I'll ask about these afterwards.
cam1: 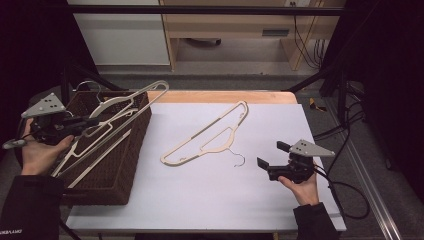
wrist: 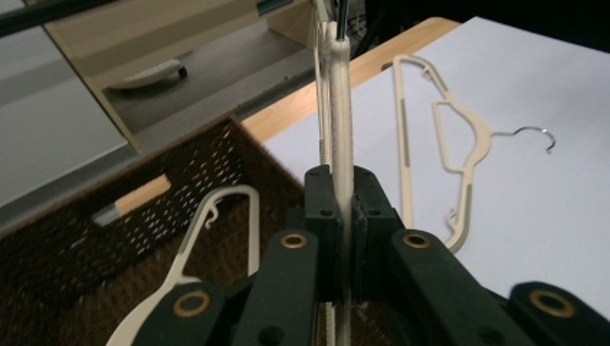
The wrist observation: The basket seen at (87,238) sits 31.1 cm from the camera.
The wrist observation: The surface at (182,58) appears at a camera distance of 200.5 cm.
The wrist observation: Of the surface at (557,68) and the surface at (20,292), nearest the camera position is the surface at (20,292).
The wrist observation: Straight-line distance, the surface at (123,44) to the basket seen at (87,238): 117.7 cm.
